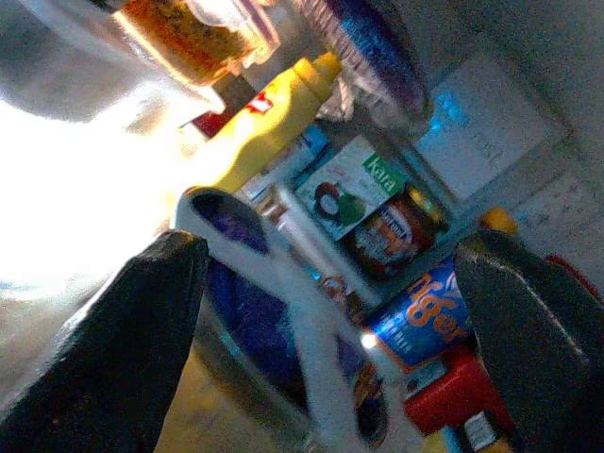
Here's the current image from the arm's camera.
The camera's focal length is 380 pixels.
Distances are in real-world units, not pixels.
Based on this photo, what's the distance between the spot at (205, 226) and the spot at (176, 336)?
Around 4.1 in
i need the depth for the spot at (160, 36)
Around 7.7 in
Taking the spot at (137, 399) as the reference, how far behind it is the spot at (91, 66) in depth?
Around 3.5 in
Work out how far the spot at (488, 320) is from the camera's viewpoint.
Around 3.4 in
In this picture, how far from the camera is the spot at (205, 226)?
Around 7.1 in
